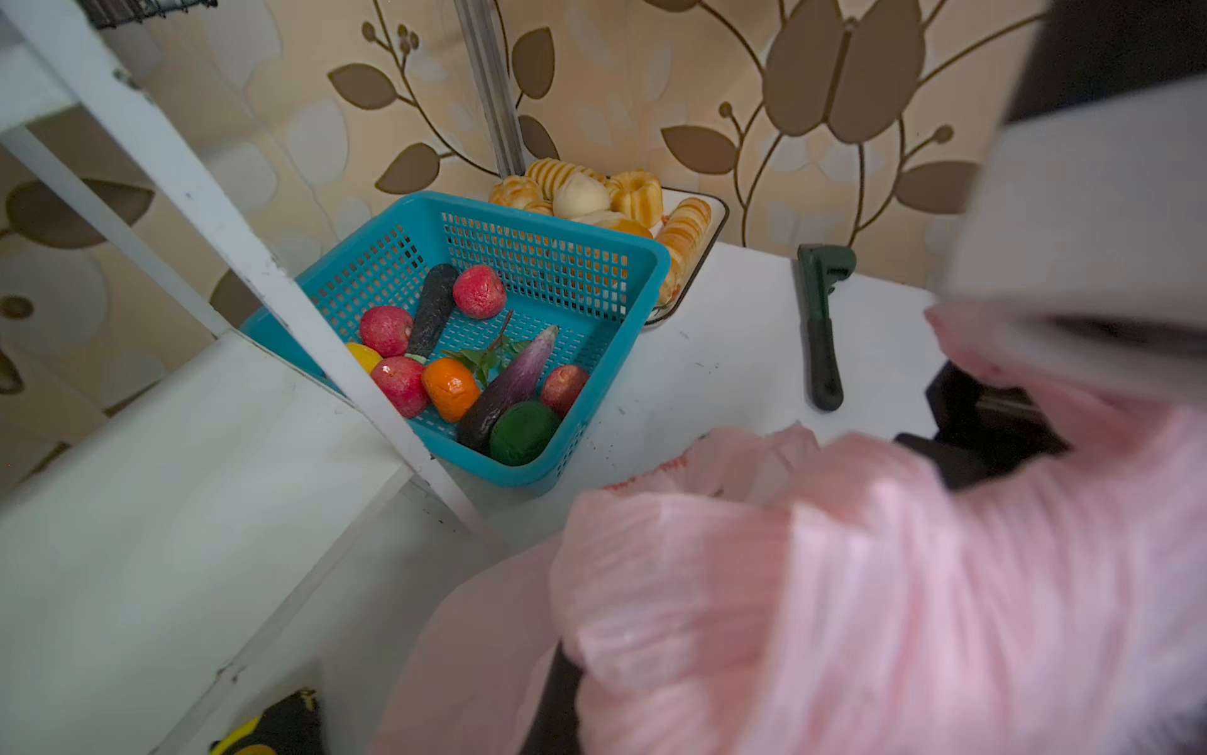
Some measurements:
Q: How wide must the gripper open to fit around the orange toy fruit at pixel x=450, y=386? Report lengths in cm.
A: 4.2 cm.
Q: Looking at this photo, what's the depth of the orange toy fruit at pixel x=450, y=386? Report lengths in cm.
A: 39.1 cm.
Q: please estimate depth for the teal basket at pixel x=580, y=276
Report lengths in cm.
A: 46.5 cm.
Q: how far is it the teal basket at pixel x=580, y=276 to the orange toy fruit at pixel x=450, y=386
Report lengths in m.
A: 0.178 m.
